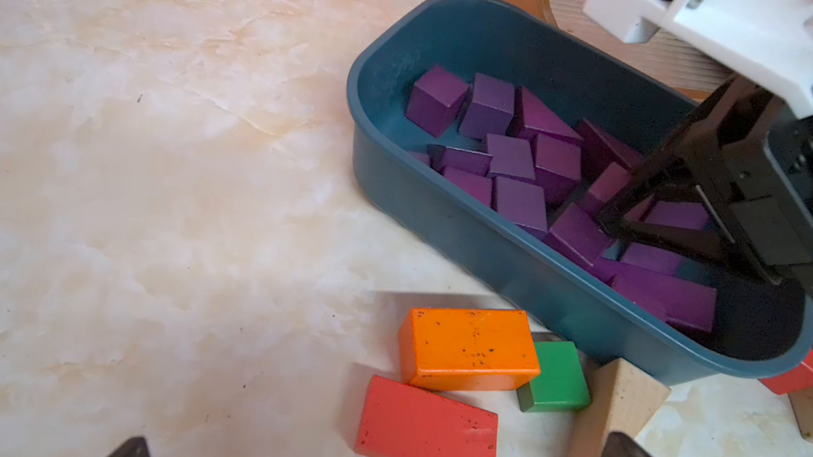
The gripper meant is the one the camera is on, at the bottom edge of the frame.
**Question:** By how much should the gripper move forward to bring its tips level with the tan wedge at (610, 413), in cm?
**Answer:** About 7.2 centimeters.

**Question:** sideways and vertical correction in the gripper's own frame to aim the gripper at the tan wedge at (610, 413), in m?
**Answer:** Right 0.106 meters; down 0.077 meters.

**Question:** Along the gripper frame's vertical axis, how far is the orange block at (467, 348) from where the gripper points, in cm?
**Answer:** Down 5.9 centimeters.

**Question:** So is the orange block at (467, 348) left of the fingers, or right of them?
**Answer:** Right.

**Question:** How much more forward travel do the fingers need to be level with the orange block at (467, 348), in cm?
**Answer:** About 9.0 centimeters.

